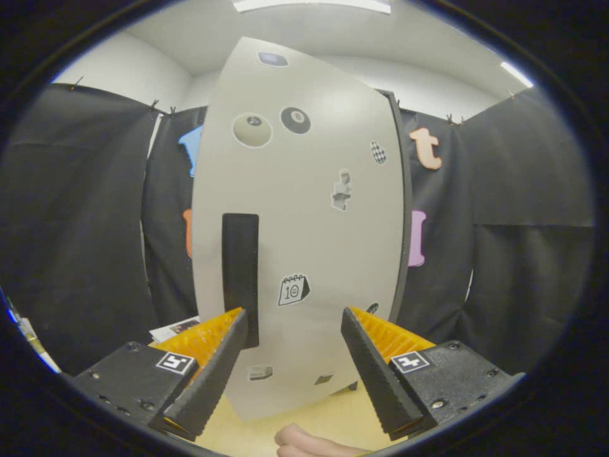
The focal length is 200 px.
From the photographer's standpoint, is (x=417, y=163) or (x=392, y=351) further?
(x=417, y=163)

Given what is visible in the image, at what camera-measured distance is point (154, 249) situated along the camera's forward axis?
856 millimetres

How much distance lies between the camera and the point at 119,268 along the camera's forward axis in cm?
67.2

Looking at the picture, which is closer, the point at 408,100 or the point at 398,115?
the point at 398,115

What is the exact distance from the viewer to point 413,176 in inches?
35.23

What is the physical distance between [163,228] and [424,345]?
1.125m

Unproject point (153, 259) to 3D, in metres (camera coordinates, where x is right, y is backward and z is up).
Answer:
(-0.810, -0.867, -0.189)

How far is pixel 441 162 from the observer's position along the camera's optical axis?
0.862 metres

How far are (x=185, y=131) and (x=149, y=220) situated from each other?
2.085ft

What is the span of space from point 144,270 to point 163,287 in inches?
6.13

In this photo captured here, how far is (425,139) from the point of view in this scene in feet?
2.857

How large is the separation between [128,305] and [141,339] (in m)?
0.251

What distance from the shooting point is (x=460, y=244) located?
0.853 metres

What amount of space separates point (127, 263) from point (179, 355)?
3.508 feet

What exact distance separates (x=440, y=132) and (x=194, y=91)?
7.496ft

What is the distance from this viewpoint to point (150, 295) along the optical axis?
841 mm

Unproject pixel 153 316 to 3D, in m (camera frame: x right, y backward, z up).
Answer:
(-0.844, -0.807, -0.574)

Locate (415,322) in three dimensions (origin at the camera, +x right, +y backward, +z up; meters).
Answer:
(0.642, -0.904, -0.599)

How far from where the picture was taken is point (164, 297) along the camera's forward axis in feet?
2.846

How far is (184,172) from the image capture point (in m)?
0.916

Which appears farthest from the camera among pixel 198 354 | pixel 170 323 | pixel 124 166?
pixel 170 323

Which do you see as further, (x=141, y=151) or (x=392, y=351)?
(x=141, y=151)

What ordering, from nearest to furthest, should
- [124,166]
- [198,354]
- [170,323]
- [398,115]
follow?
[198,354] → [398,115] → [124,166] → [170,323]
